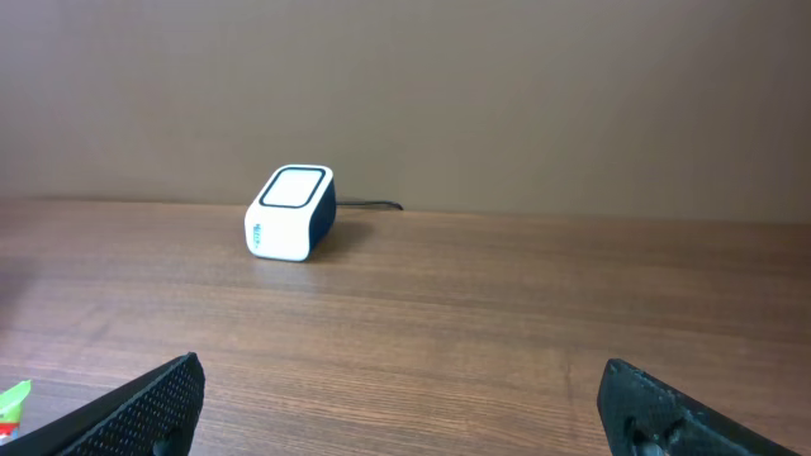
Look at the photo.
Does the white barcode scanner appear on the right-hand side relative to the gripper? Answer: no
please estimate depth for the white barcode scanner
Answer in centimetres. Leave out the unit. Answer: 50.1
